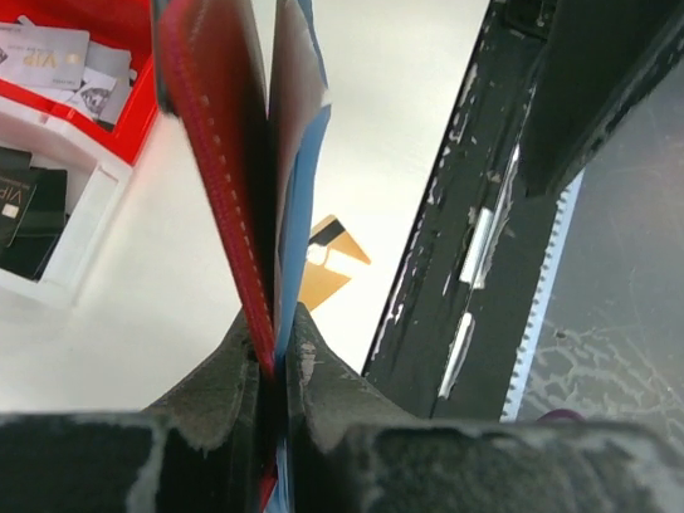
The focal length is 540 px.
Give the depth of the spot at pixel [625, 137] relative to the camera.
53.7 cm

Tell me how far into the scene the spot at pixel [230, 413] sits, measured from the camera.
7.6 cm

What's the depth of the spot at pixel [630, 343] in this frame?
49.1 cm

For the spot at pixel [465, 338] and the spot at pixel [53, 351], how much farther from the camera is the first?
6.7 cm

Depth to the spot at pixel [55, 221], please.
39.6 cm

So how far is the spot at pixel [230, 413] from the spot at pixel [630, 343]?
49.2 cm

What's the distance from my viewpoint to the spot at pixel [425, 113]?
50.2 cm

